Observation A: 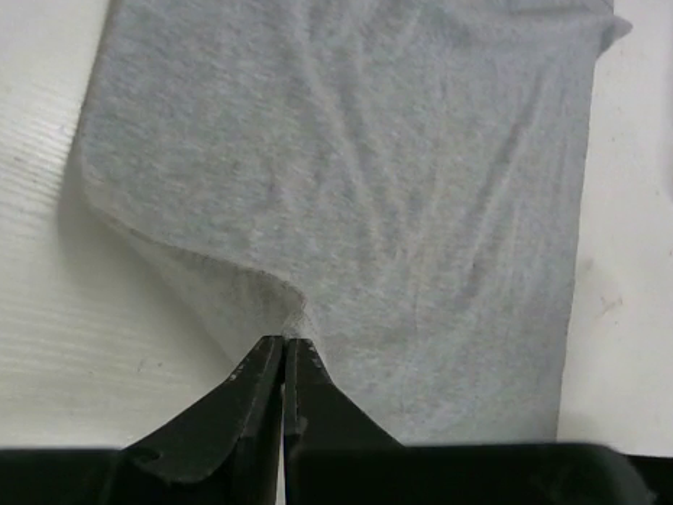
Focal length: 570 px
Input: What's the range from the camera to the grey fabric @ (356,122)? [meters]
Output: 0.296 metres
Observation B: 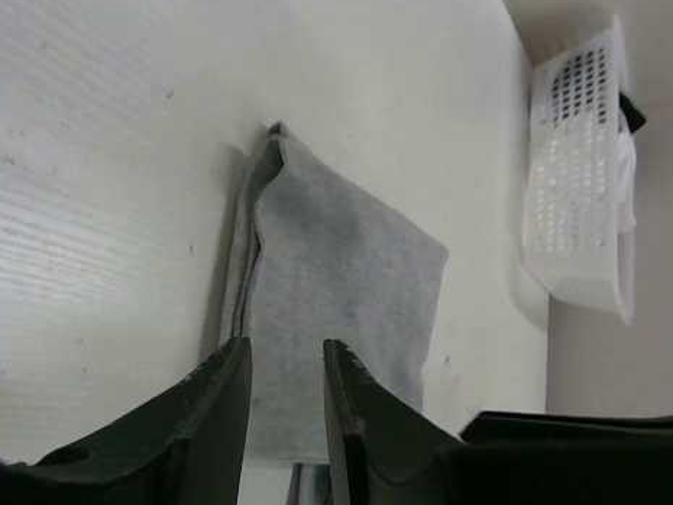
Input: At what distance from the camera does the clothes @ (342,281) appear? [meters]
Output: 0.308 metres
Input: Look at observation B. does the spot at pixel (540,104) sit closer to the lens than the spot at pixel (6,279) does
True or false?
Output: False
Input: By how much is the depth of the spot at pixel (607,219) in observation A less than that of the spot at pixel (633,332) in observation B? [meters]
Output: 0.318 metres
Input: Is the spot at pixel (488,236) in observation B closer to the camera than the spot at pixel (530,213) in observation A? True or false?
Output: False
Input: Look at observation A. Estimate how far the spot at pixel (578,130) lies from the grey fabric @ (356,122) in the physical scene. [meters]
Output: 0.242 metres
